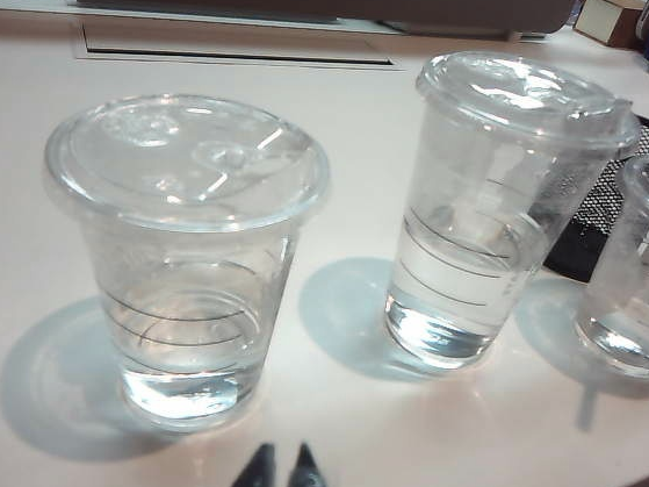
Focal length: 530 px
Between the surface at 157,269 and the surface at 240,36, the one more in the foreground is the surface at 157,269.
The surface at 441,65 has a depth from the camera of 24 centimeters.
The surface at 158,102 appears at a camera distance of 21 centimeters.
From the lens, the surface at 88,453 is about 22 centimeters away.
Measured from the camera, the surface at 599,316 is 31 centimeters away.
